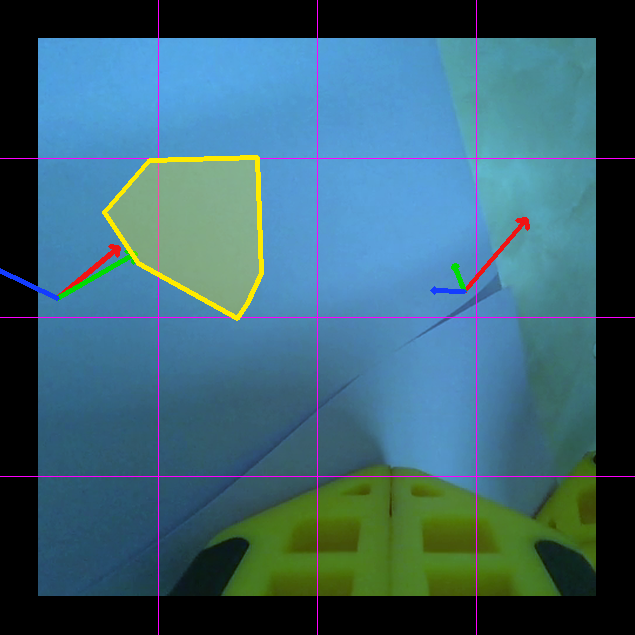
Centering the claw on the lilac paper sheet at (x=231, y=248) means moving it 2.5 cm to the left and 5.0 cm up.
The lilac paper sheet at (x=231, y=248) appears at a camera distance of 7.3 cm.
